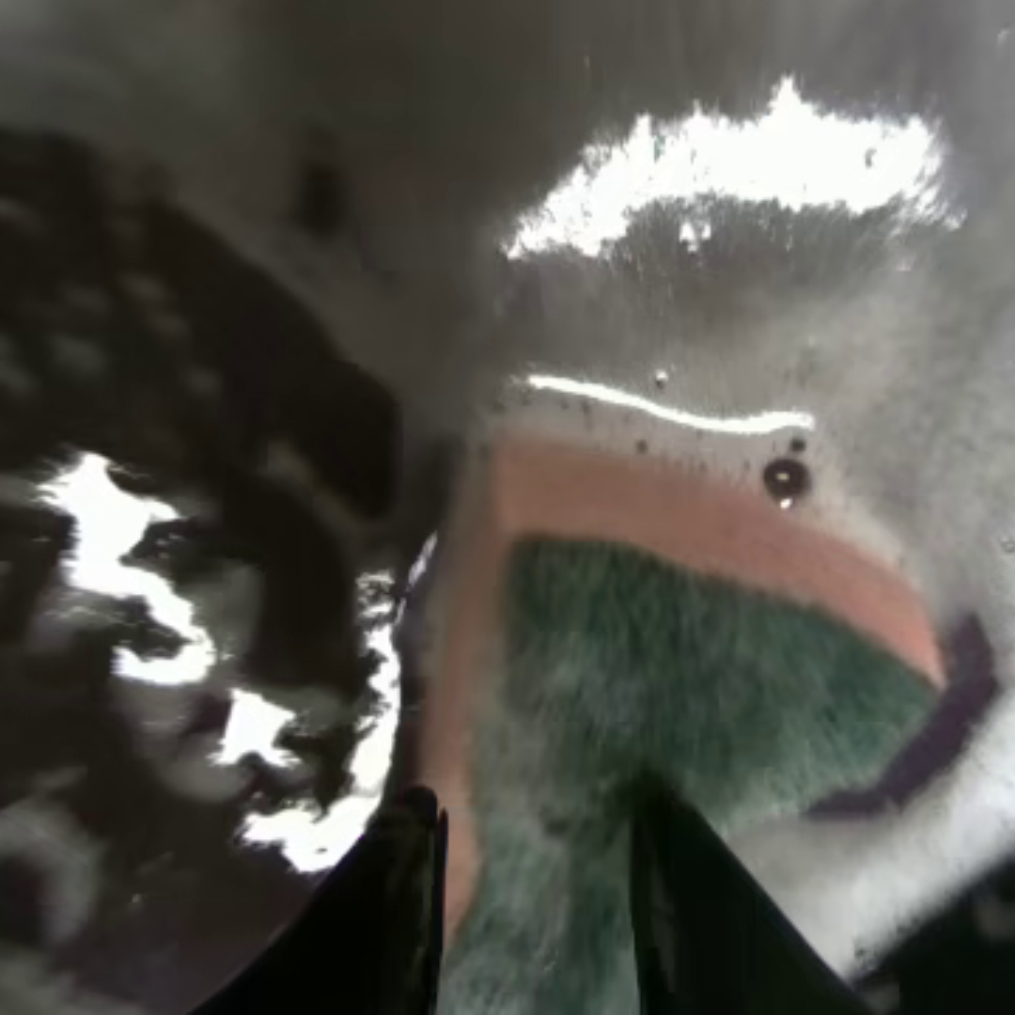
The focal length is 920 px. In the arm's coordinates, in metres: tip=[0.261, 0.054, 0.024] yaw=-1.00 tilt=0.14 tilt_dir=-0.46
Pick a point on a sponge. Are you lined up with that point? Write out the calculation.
Sponge: pixel (680, 644)
Going straight down, the gripper lands at: (518, 749)
Offset right in the image ≈ 0.020 m
Offset up in the image ≈ 0.012 m
Image right, in the arm's axes = (cos(yaw), sin(yaw)) = (cos(-1.00), sin(-1.00)) = (0.540, -0.841)
Image up, in the arm's axes = (-sin(yaw), cos(yaw)) = (0.841, 0.540)
Move = offset right × image right + offset up × image up = 0.020 × (0.540, -0.841) + 0.012 × (0.841, 0.540) = (0.021, -0.010) m
New position = tip + move = (0.261, 0.054) + (0.021, -0.010) = (0.282, 0.044) m
Distance to move = √(0.021² + (-0.010)²) = 0.023 m
Lined up (within 0.02 m)? 0.023 ≥ 0.02, so no
